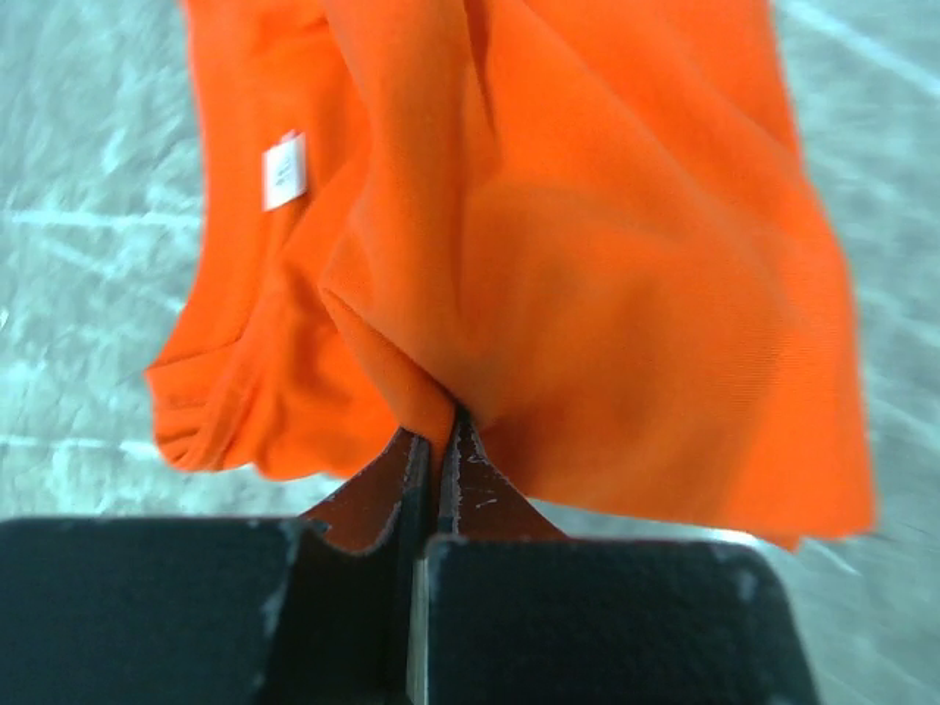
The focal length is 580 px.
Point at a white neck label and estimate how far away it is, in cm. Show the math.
Pixel: (282, 172)
Endpoints: (284, 137), (284, 204)
Span in the image = 204 - 137 = 67 px
Actual span ≈ 2.7 cm
Depth = focal length × actual span / span in the image = 580 × 2.7 / 67 = 23.4 cm
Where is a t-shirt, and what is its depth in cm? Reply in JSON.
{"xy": [588, 265], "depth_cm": 16.1}
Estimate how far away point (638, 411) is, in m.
0.171
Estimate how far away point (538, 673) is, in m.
0.029
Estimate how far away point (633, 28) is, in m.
0.181
